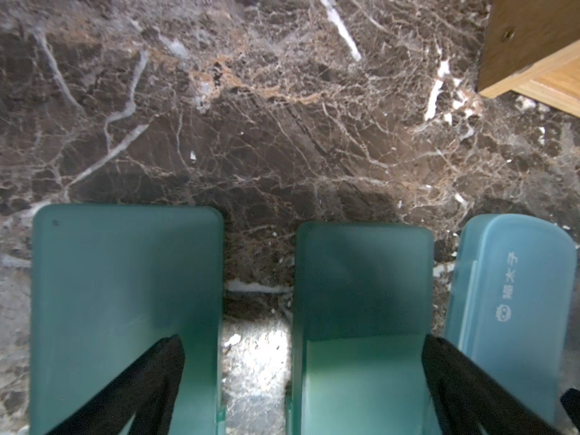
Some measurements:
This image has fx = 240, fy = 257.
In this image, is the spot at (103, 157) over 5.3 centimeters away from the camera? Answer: yep
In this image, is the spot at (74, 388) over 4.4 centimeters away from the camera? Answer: yep
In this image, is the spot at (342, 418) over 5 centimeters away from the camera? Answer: yep
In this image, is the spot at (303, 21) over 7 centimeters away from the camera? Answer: yep
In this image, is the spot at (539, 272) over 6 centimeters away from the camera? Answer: yep
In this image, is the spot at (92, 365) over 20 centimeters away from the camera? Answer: nope
